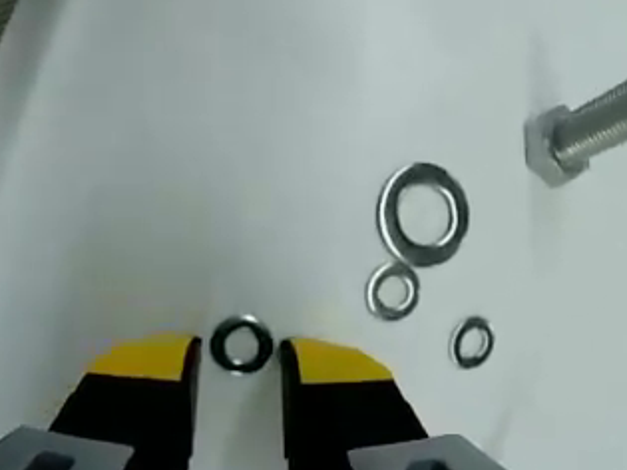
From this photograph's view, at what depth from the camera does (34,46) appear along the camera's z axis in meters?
0.122

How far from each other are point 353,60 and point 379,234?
0.063 meters

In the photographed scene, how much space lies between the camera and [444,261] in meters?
0.144

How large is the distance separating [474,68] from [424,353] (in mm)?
111

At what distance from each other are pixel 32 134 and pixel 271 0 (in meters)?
0.103

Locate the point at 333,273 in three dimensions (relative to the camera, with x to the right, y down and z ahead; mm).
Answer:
(7, 13, 138)

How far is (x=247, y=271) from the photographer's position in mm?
133

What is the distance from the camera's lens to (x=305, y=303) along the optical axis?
13.5cm

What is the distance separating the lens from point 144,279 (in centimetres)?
12.6

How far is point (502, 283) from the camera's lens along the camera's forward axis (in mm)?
151

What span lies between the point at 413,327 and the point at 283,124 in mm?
83

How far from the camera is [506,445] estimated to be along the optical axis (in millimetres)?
148

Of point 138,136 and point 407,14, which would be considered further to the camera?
point 407,14

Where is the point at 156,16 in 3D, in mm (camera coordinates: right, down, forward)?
(-56, -80, 133)

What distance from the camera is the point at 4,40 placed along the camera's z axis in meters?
0.119

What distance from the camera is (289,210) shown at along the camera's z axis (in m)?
0.137

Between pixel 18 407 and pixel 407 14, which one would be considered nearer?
pixel 18 407

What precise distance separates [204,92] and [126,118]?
0.028m

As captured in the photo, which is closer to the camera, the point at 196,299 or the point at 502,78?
the point at 196,299

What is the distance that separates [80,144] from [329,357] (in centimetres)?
10.4

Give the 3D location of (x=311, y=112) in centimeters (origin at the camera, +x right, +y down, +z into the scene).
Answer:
(0.0, -4.2, 14.1)
